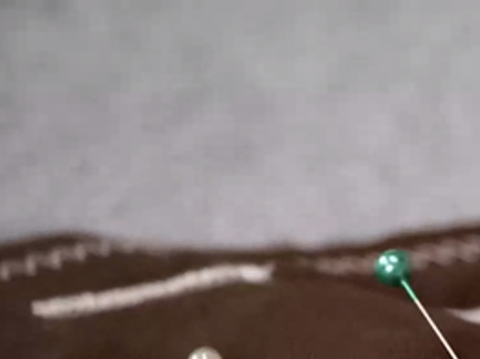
Operator: What's the physical length of the white thread at pixel <151, 290>, in inches? Tell me briefly.
Robot: Looks like 1 in.
